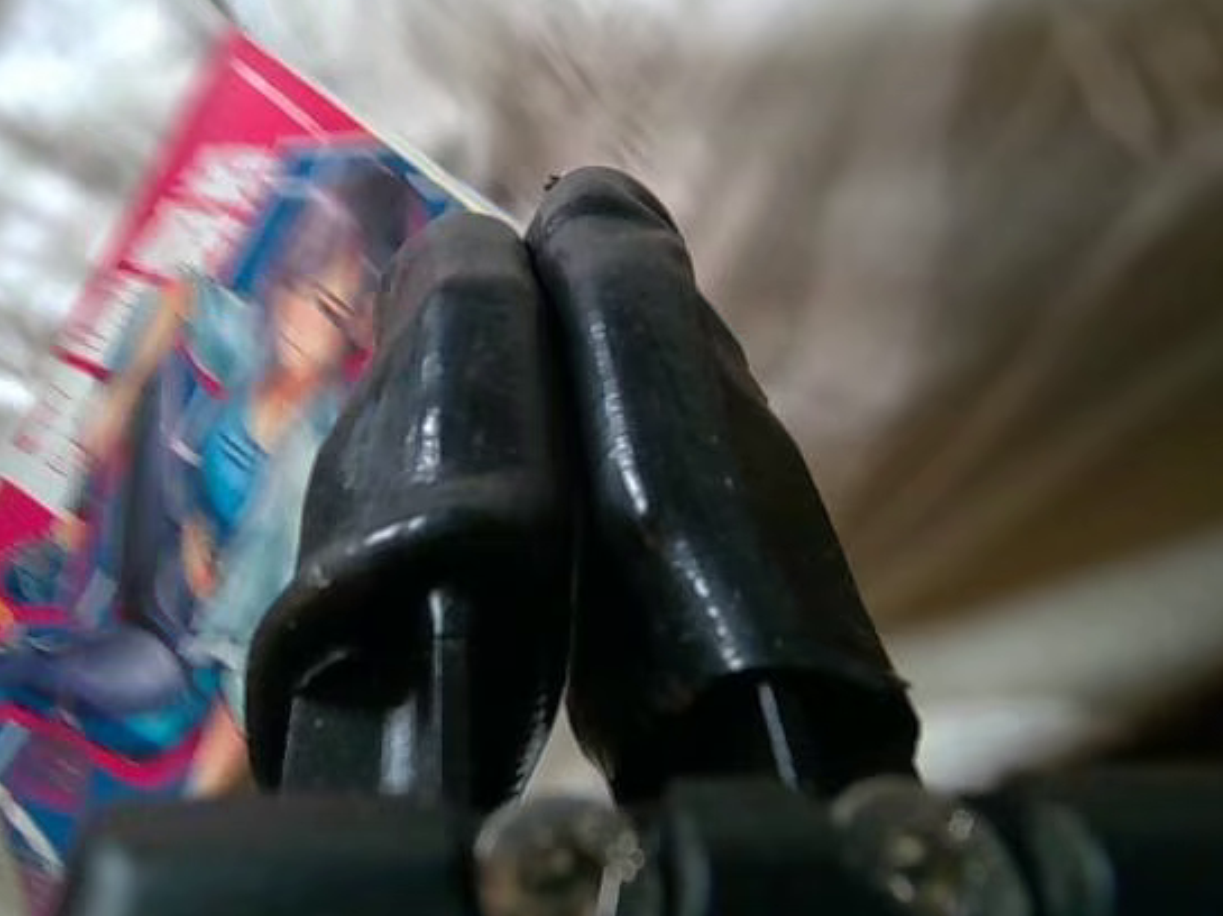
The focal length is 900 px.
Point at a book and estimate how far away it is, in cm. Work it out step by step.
Position in the image: (133, 517)
Edges: (7, 836), (365, 124)
Size in pixels = sqrt((365 - 7)^2 + (836 - 124)^2) = 797 px
Actual size ≈ 19.7 cm
Depth = focal length * actual size / size in pixels = 900 * 19.7 / 797 = 22.2 cm
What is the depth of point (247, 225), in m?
0.242
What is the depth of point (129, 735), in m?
0.200
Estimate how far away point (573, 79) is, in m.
0.199
